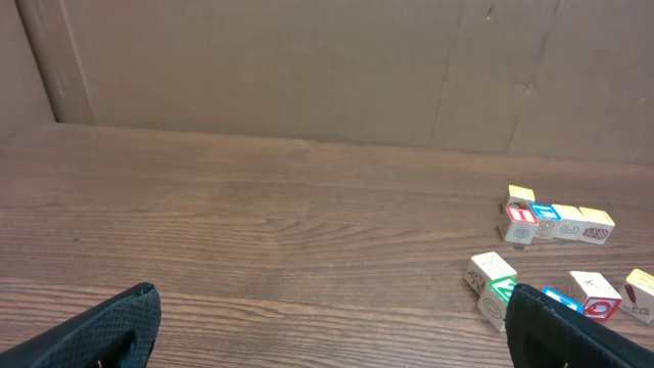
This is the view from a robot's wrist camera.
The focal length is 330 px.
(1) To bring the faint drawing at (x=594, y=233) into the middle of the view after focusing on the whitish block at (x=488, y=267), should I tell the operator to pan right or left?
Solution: right
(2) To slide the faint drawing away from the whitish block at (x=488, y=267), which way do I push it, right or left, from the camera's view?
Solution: right
